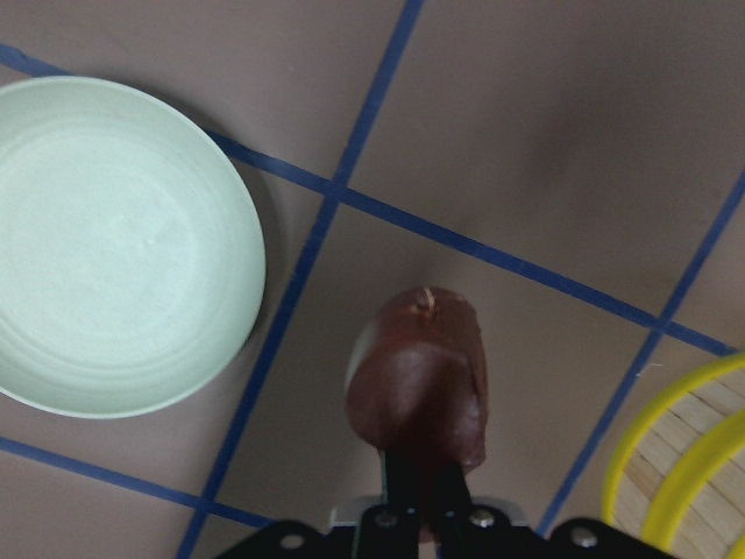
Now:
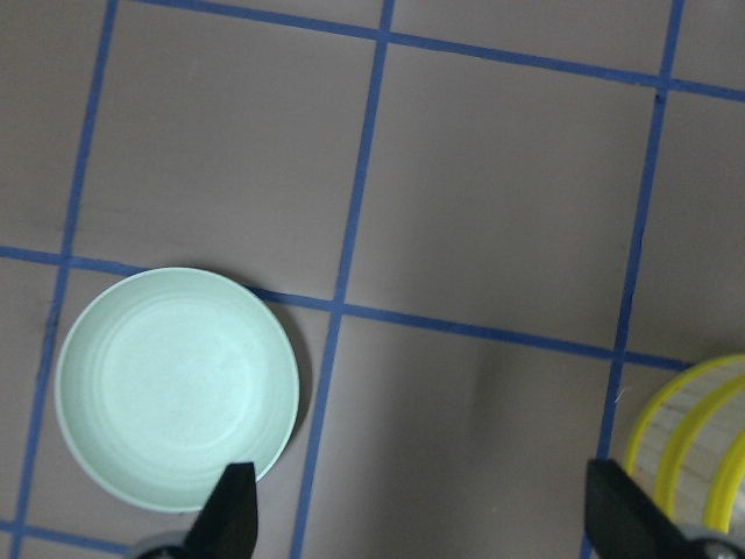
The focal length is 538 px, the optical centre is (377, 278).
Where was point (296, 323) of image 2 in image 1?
[273, 199]
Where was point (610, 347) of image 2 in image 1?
[655, 313]
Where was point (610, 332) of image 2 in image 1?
[662, 295]
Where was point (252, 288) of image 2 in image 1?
[218, 136]
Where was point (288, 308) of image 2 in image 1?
[265, 176]
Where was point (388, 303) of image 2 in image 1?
[403, 200]
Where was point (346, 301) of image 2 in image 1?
[349, 184]
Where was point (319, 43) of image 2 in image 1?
out of view
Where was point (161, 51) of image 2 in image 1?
out of view
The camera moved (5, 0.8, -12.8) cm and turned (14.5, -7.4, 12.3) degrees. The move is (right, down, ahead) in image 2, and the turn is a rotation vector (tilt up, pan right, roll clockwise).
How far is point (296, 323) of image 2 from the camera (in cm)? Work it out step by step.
Match in image 1: (273, 199)
Lens distortion: small
With the camera's turn undone = (273, 199) rotated by (-14.5, 7.4, -12.3) degrees = (344, 351)
Disparity in x = 344 − 296 = 48 px
Pixels from centre = 344 − 377 = -33 px
Depth = (focal length × move right − pixels from centre × move ahead) / disparity = (538 × 5 − (-33) × (-12.8)) / 48 = (2690 − 422.4) / 48 = 2267.6 / 48 = 47.2 cm
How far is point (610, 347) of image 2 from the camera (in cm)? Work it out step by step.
Match in image 1: (655, 313)
Lens distortion: small
With the camera's turn undone = (655, 313) rotated by (-14.5, 7.4, -12.3) degrees = (779, 386)
Disparity in x = 779 − 610 = 169 px
Pixels from centre = 779 − 377 = 402 px
Depth = (focal length × move right − pixels from centre × move ahead) / disparity = (538 × 5 − 402 × (-12.8)) / 169 = (2690 − (-5145.6)) / 169 = 7835.6 / 169 = 46.4 cm
